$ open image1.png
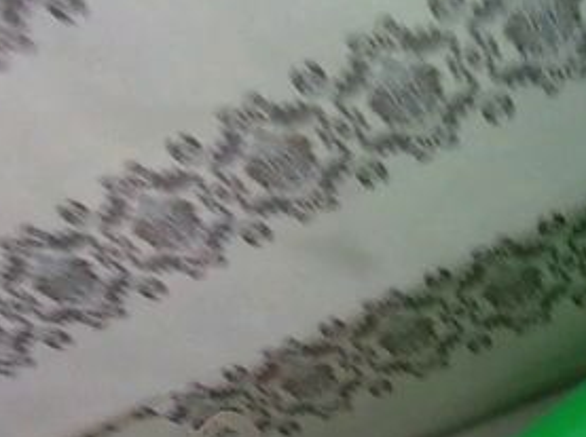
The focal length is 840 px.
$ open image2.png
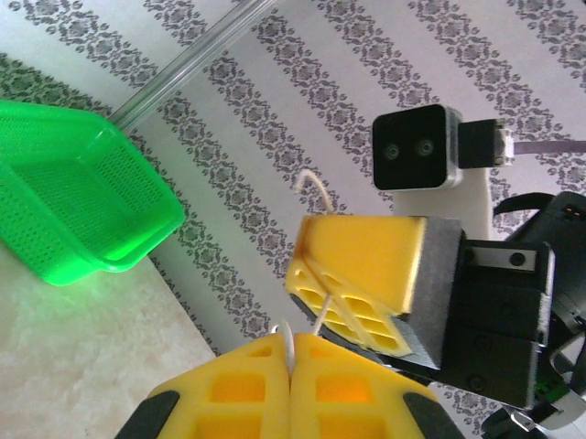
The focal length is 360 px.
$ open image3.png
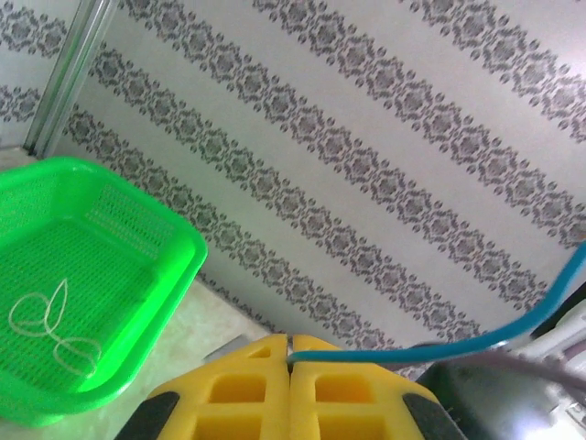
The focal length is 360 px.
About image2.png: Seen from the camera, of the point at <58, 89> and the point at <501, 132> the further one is the point at <58, 89>.
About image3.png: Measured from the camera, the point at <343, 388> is 7.2 centimeters away.
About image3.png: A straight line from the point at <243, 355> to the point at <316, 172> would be 58.6 centimeters long.
